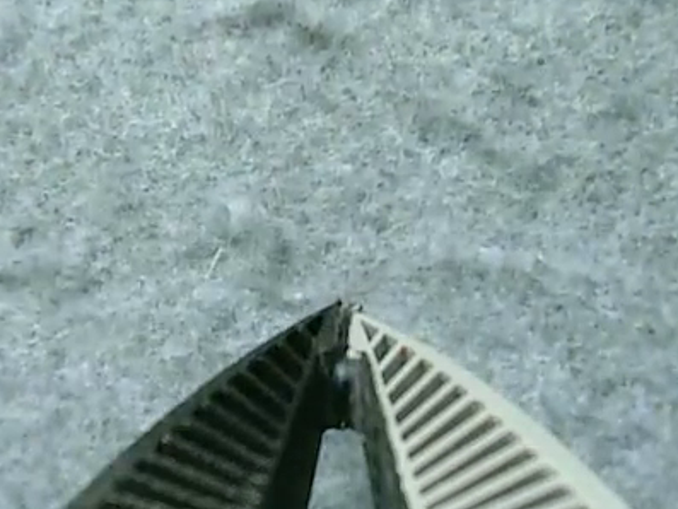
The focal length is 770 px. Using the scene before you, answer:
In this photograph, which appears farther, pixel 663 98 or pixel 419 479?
pixel 663 98

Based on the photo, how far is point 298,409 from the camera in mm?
109

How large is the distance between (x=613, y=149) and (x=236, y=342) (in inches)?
3.00

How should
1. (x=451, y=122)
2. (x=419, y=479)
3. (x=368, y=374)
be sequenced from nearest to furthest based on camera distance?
(x=419, y=479) < (x=368, y=374) < (x=451, y=122)

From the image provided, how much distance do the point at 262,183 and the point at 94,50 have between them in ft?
0.143

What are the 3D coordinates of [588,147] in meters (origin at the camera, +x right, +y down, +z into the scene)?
(0.044, -0.019, 0.132)

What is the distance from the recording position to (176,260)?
14.7cm

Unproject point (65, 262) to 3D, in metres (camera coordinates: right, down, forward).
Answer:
(-0.052, 0.001, 0.152)

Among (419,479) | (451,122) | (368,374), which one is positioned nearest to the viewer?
(419,479)

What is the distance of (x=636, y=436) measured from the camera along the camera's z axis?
0.130 meters

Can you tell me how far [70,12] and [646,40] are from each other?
110mm

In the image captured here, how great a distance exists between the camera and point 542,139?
13.4cm

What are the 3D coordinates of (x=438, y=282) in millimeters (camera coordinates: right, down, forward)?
(18, 5, 137)

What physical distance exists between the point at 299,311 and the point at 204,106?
43mm

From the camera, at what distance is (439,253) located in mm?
137

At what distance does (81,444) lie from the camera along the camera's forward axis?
0.150 metres

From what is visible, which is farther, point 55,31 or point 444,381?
point 55,31

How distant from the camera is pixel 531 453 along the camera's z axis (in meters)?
0.094

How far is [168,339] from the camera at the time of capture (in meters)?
0.147

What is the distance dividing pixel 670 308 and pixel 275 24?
88mm

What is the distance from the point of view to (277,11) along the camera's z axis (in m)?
0.145

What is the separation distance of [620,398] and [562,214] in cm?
3.3

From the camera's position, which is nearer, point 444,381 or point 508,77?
point 444,381
